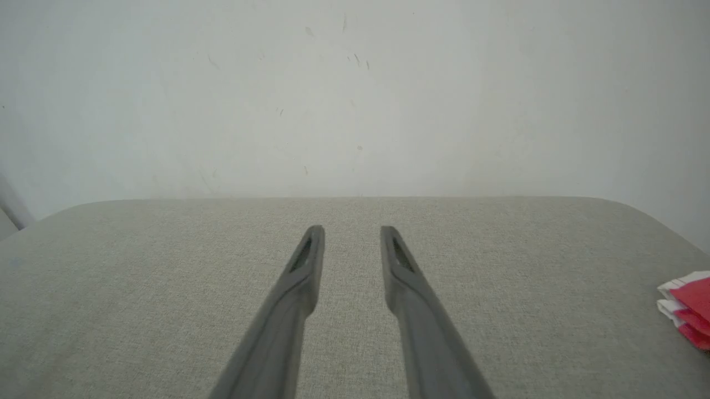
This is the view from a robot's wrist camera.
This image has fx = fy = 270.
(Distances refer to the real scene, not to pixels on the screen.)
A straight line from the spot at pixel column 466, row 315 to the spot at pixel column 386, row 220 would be 20cm long.
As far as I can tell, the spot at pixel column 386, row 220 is 41cm from the camera.
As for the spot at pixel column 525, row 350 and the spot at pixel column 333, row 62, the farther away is the spot at pixel column 333, row 62.
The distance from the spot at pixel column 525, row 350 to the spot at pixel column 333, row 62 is 53cm.
